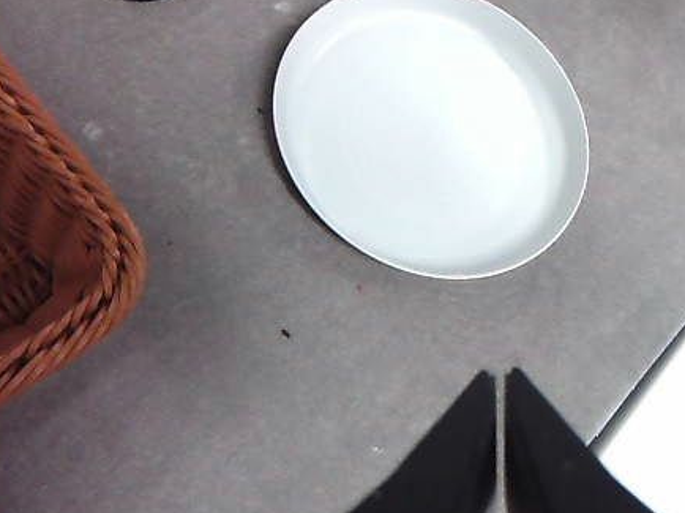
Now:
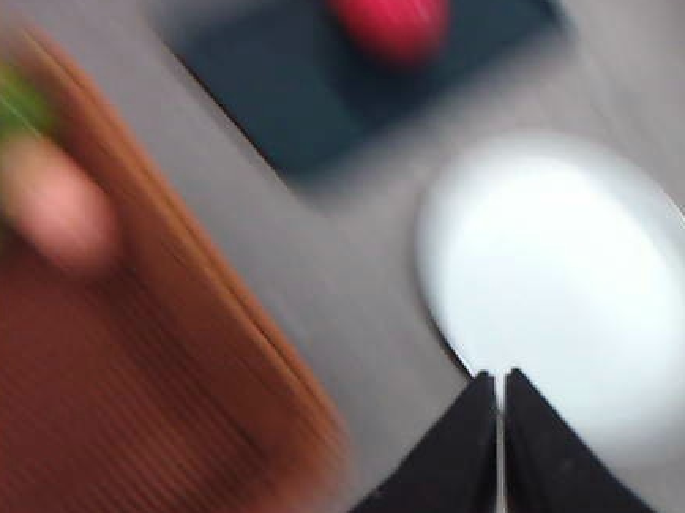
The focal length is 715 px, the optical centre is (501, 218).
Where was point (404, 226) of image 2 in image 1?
[254, 58]
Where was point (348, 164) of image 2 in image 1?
out of view
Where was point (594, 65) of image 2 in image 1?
out of view
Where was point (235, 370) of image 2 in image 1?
[37, 208]
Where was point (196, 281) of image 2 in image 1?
out of view
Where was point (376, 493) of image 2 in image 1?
on the gripper
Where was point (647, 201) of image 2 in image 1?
[530, 54]
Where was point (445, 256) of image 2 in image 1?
[303, 96]
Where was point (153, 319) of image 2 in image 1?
out of view
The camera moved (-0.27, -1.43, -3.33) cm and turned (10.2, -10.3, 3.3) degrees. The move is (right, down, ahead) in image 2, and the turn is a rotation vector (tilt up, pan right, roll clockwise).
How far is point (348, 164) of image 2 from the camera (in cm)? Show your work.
Match in image 1: out of view, so can't triangulate
Depth ≈ 47.4 cm
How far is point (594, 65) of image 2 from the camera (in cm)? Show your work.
Match in image 1: out of view, so can't triangulate
Depth ≈ 56.8 cm
